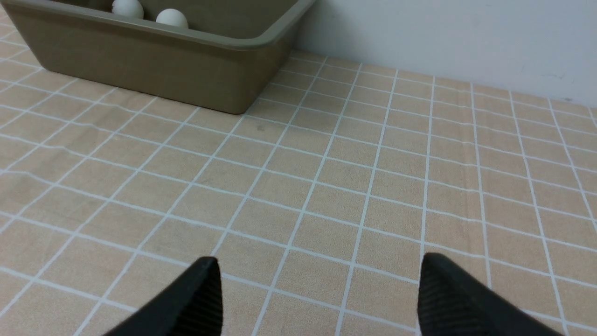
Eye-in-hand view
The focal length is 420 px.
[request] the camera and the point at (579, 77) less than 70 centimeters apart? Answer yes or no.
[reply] yes
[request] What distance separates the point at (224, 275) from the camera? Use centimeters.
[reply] 28.4 centimeters
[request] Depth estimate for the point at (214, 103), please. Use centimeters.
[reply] 43.7 centimeters
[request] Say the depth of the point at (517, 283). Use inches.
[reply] 11.9 inches
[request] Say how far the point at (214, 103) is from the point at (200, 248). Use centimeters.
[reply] 18.6 centimeters
